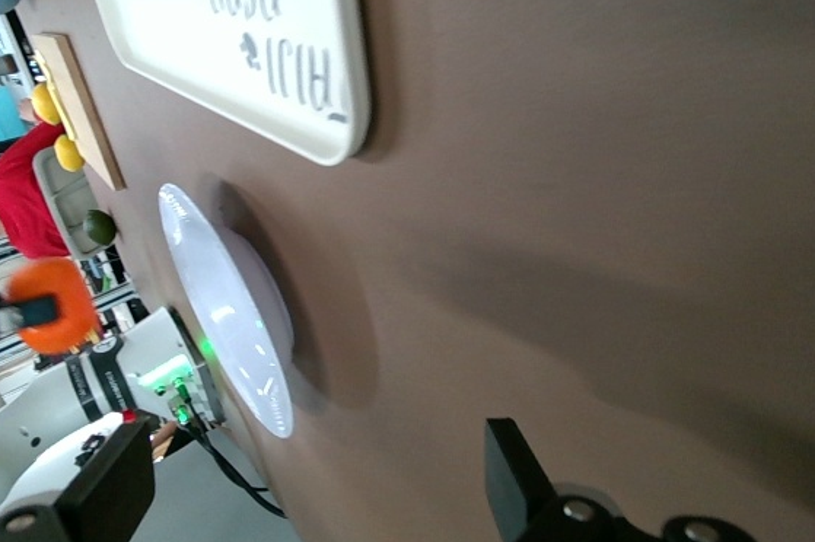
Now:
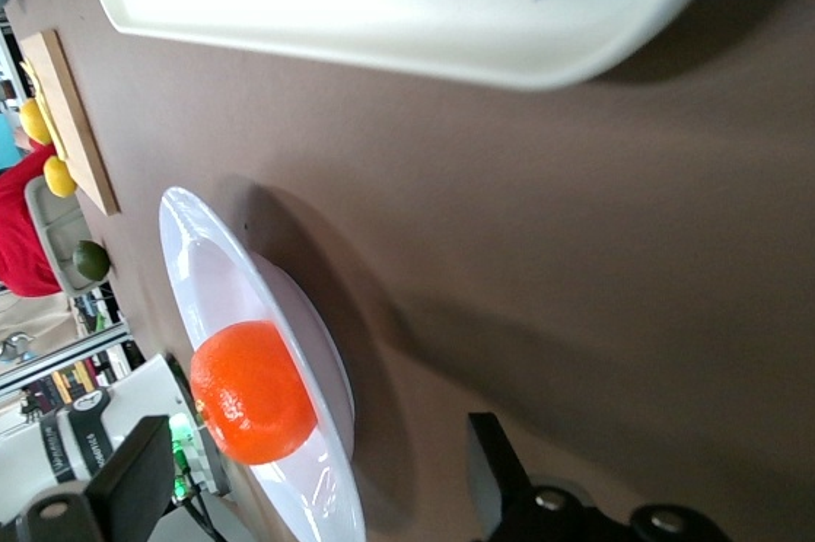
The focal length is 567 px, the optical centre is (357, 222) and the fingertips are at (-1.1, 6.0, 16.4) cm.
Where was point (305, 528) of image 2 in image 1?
[264, 412]
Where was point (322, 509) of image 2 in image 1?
[271, 395]
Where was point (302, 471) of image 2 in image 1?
[258, 372]
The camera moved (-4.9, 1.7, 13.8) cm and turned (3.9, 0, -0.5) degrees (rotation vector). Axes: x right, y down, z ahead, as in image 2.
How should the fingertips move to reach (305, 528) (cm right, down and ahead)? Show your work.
Same point in image 1: (264, 412)
Lens distortion: small
Corrected for the turn = (264, 412) rotated by (-3.9, 0, 0.5) degrees = (260, 455)
Shift in y = 455 − 528 = -73 px
Pixels from centre = 455 − 222 = 233 px
Depth = (focal length × move down − pixels from centre × move ahead) / shift = (567 × 1.7 − 233 × 13.8) / (-73) = (963.9 − 3215.4) / (-73) = -2251.5 / (-73) = 30.8 cm
Right of the camera ≈ -2.9 cm
Down from the camera ≈ 16.8 cm
From the fingertips = (right, down, depth) − fingertips = (-2.9, 16.8, 30.8) − (-1.1, 6.0, 16.4) = (-1.8, 10.8, 14.4) cm
Between the fingers? no
